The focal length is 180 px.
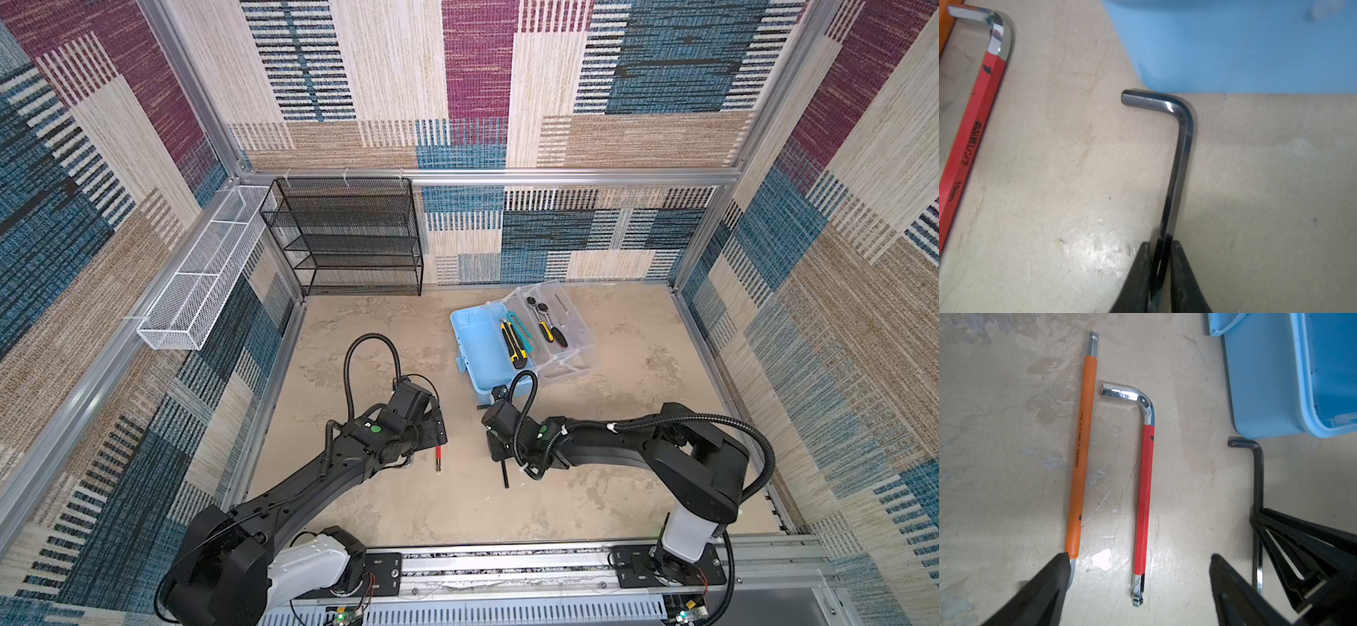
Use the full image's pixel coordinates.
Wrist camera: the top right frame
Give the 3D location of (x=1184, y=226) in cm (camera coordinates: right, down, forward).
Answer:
(2.1, 3.7, 9.9)

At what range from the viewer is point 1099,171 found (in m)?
0.11

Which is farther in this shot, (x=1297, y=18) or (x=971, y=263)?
(x=971, y=263)

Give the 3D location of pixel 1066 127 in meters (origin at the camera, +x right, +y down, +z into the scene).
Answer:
(-0.052, -0.017, 0.118)

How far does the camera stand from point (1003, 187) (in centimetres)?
12.3

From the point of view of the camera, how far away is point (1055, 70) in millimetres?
124

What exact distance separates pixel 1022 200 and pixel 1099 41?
4.29 inches

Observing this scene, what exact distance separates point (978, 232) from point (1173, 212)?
12.8cm

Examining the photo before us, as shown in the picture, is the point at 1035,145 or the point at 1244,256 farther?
the point at 1035,145

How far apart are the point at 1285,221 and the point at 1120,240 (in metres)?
0.09

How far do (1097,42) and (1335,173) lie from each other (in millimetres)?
158

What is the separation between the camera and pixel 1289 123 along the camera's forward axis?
92mm

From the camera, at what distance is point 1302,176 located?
0.09 metres

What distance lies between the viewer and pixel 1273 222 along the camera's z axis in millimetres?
90

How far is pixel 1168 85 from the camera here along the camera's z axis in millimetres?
93

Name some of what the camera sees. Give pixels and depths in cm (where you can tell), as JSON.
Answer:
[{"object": "black hex key", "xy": [1180, 162], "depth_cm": 9.9}, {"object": "case", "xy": [1266, 46]}]

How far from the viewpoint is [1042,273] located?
0.11 m

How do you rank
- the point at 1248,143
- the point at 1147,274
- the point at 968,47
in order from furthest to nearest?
the point at 968,47 → the point at 1248,143 → the point at 1147,274
